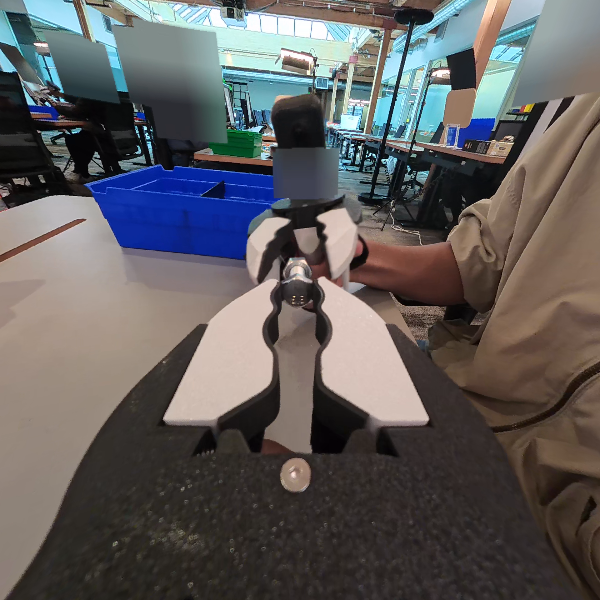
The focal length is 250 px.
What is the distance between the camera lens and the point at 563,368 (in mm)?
269

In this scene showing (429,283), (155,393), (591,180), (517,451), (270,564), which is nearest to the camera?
(270,564)

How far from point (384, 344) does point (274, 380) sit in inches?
1.53

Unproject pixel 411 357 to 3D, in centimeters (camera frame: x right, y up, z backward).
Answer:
(3.6, -1.8, -8.0)

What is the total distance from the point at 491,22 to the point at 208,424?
15.079 feet

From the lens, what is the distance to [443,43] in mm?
4597

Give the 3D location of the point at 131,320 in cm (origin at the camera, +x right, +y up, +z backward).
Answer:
(-19.7, -2.4, -29.4)

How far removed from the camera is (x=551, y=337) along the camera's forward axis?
0.908 feet

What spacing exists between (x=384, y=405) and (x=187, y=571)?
50mm

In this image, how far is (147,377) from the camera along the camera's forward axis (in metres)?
0.07

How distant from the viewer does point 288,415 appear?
0.709ft

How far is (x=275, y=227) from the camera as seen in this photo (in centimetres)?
21.3

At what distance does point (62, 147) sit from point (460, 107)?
6527 millimetres

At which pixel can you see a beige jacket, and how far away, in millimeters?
(535,292), 291 millimeters

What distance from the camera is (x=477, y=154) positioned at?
5.469 ft

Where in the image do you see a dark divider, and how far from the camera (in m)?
[216,191], 0.497 m

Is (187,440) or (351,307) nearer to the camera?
(187,440)

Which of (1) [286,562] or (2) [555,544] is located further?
(2) [555,544]

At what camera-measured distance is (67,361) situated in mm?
242
